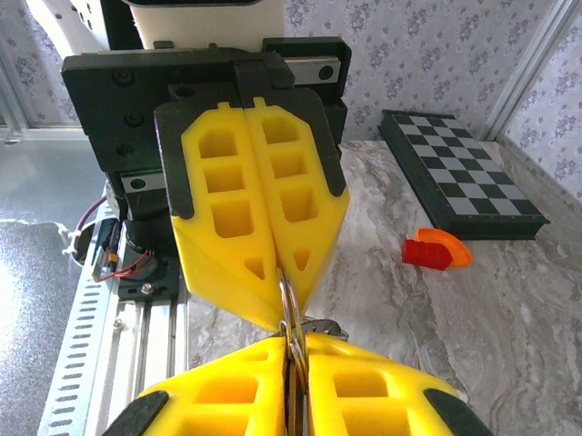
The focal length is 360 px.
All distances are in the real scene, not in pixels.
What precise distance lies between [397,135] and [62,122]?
658 millimetres

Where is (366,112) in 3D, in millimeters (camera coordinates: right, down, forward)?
(166, -236, 786)

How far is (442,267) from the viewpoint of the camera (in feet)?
1.698

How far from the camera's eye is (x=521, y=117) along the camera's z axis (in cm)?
81.7

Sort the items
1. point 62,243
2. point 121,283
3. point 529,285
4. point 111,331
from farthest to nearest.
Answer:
point 529,285
point 62,243
point 121,283
point 111,331

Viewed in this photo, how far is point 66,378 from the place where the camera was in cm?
35.7

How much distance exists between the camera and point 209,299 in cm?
10.6

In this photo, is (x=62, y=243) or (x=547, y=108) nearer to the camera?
(x=62, y=243)

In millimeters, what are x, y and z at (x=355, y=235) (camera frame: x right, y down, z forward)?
(98, 27, 553)

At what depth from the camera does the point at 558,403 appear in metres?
0.399

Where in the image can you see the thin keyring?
(289, 313)

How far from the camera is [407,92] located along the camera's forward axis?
77.2 cm

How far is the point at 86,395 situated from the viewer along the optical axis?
1.139 feet

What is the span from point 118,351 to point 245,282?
36.3cm

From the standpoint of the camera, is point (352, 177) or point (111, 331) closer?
point (111, 331)

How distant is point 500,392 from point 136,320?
16.75 inches

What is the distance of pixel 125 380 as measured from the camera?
36.1 cm

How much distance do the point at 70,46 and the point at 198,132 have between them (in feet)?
1.190
